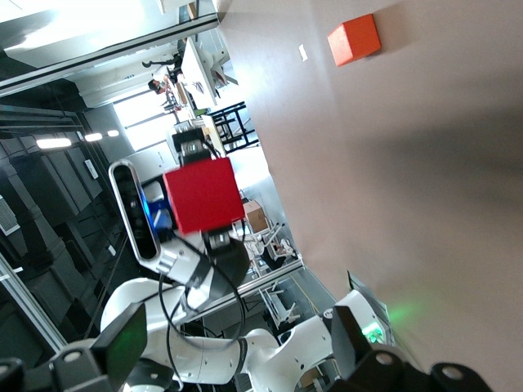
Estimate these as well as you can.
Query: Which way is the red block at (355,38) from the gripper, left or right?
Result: right
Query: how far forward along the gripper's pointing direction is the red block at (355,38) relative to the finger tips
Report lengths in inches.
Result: approximately 11.8 in
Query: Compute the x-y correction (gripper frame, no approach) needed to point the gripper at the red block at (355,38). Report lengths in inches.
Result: 5.5 in to the right; 9.7 in up
